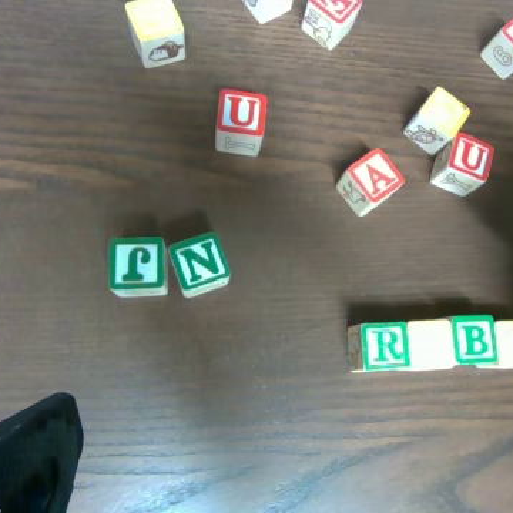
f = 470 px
- Filling the blank in 'the yellow block located at (445,111) is to the ___ of the green cube located at (137,264)', which word makes it true, left or right?
- right
- Turning the photo 90 degrees so its right edge becomes the bottom, would the yellow block located at (445,111) be below or above the gripper?
- below
- Would cropping away the right half of the photo leave the green cube located at (137,264) in it?
- yes
